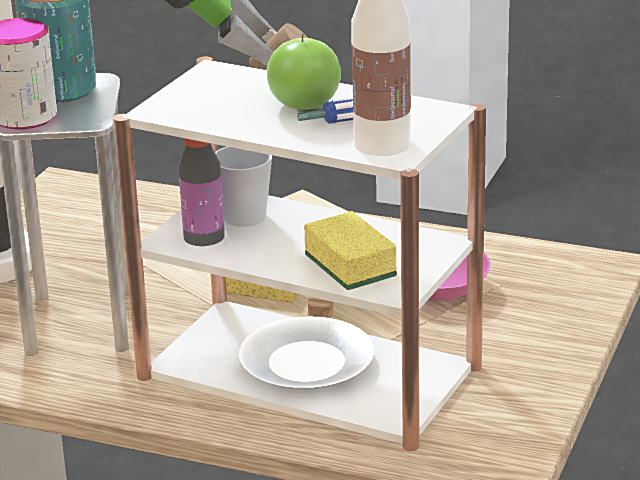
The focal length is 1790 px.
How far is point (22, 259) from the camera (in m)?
2.12
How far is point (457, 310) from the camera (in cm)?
224.6
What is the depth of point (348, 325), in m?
2.16
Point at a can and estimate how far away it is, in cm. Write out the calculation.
Location: (25, 74)
Edges: (28, 18), (28, 128)
Size in the image = 128 − 18 = 110 px
True size ≈ 12.5 cm
Depth = focal length × true size / size in the image = 1790 × 12.5 / 110 = 203.4 cm
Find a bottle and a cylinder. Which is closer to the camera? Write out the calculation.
Bottle: pixel (201, 194), depth ≈ 201.3 cm
Cylinder: pixel (320, 308), depth ≈ 222.1 cm
Compare the depths: 201.3 < 222.1
Answer: bottle
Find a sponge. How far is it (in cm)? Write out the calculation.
Location: (350, 250)
Edges: (330, 274), (370, 226)
Size in the image = √((370 − 330)² + (274 − 226)²) = 62 px
True size ≈ 7.2 cm
Depth = focal length × true size / size in the image = 1790 × 7.2 / 62 = 207.9 cm
